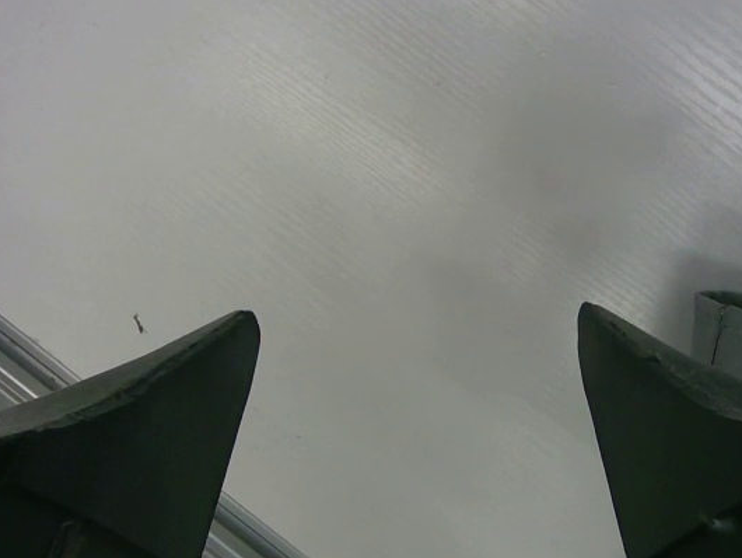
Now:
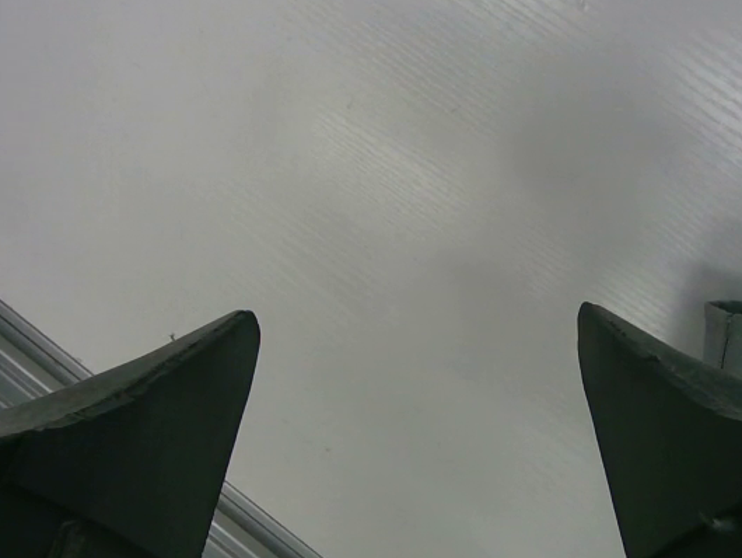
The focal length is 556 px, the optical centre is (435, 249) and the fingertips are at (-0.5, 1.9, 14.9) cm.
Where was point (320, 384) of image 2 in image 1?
[292, 371]
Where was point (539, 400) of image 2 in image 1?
[520, 391]
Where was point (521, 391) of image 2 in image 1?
[501, 382]
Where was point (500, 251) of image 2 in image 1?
[483, 235]
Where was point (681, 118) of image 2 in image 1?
[677, 99]
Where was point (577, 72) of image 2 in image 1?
[570, 46]
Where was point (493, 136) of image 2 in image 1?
[479, 113]
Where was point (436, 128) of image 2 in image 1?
[418, 102]
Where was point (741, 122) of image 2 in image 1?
[739, 105]
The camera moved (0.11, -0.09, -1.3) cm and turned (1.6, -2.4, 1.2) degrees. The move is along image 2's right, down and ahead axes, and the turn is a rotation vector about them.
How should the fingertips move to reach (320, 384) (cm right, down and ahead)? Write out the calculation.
Match in image 1: (292, 371)
Lens distortion: small
With the camera's turn undone = (292, 371) rotated by (-1.6, 2.4, -1.2) degrees = (318, 389)
Shift in y = 389 − 384 = 5 px, too small to triangulate
Estimated depth ≈ 30.9 cm
Right of the camera = (x − centre x) × depth ÷ focal length = (320 − 435) × 30.9 ÷ 556 = -6.4 cm
Down from the camera = (y − centre y) × depth ÷ focal length = (384 − 249) × 30.9 ÷ 556 = 7.5 cm
Offset = (right, down, depth) − fingertips = (-6.4, 7.5, 30.9) − (-0.5, 1.9, 14.9) = (-5.9, 5.6, 16.0) cm
Between the fingers? no
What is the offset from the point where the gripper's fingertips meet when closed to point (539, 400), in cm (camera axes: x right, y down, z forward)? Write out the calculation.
Match in image 1: (520, 391)
Lens distortion: small
With the camera's turn undone = (520, 391) rotated by (-1.6, 2.4, -1.2) degrees = (548, 407)
Shift in x = 548 − 539 = 9 px, too small to triangulate
Estimated depth ≈ 26.8 cm
Right of the camera = (x − centre x) × depth ÷ focal length = (539 − 435) × 26.8 ÷ 556 = 5.0 cm
Down from the camera = (y − centre y) × depth ÷ focal length = (400 − 249) × 26.8 ÷ 556 = 7.3 cm
Offset = (right, down, depth) − fingertips = (5.0, 7.3, 26.8) − (-0.5, 1.9, 14.9) = (5.5, 5.4, 11.9) cm
Between the fingers? no
